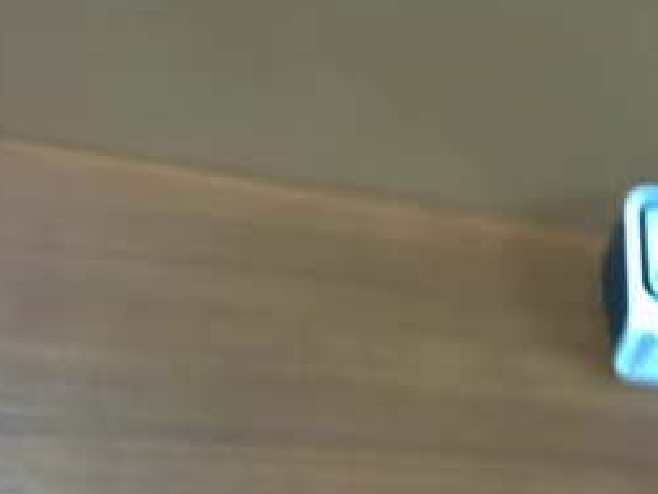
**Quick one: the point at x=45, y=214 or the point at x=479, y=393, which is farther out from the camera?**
point at x=45, y=214

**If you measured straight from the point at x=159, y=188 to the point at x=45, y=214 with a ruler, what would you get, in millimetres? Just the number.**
80

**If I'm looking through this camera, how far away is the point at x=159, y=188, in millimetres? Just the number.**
682

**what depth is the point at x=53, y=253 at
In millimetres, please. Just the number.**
630

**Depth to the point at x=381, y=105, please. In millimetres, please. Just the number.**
635

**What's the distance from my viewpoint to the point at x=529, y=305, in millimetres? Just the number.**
622

